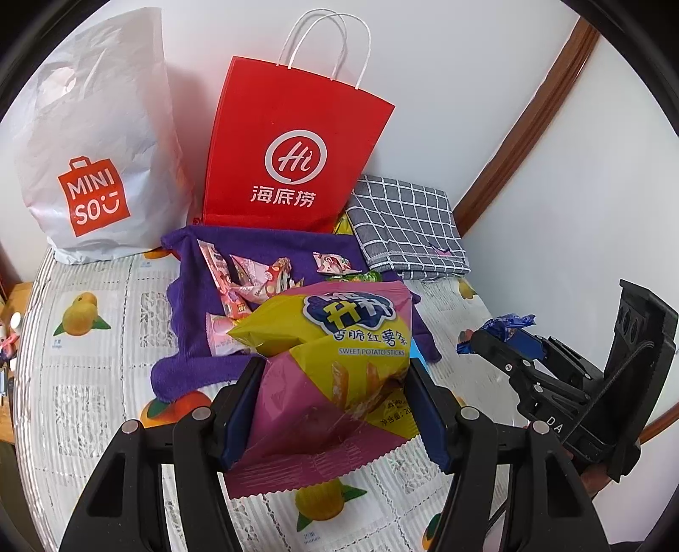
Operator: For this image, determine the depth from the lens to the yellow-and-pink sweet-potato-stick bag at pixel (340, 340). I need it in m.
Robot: about 0.098 metres
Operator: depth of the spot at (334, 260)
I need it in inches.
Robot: about 16.0 inches
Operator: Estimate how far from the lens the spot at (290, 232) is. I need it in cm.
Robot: about 39.4 centimetres
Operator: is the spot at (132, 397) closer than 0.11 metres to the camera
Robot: no
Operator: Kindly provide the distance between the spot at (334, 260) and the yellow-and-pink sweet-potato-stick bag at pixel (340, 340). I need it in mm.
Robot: about 317 millimetres
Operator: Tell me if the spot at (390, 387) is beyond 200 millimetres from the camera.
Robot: no
